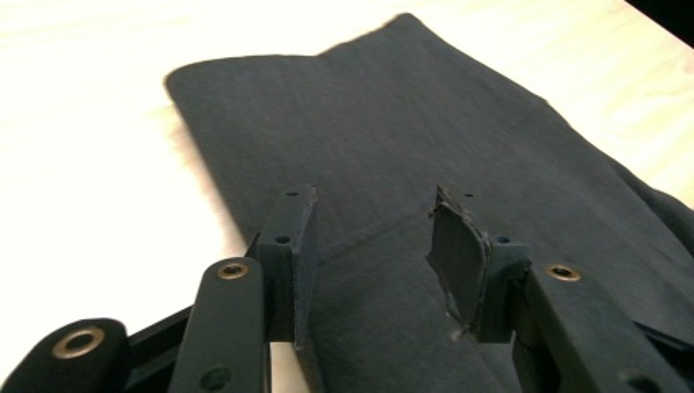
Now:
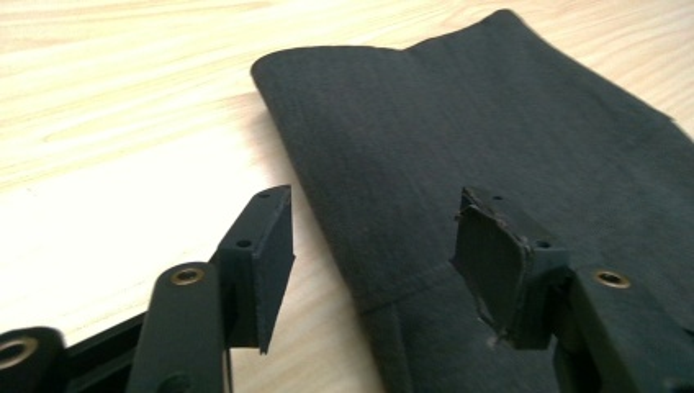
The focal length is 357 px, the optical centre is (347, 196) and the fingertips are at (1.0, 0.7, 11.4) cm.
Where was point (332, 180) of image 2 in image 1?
[238, 177]
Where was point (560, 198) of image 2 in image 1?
[449, 177]
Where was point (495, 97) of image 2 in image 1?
[396, 92]
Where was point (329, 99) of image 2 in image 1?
[236, 105]
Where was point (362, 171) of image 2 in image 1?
[263, 166]
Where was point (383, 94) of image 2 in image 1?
[290, 97]
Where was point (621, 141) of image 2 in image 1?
[505, 123]
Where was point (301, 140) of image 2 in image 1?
[211, 143]
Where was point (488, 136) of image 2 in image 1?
[389, 128]
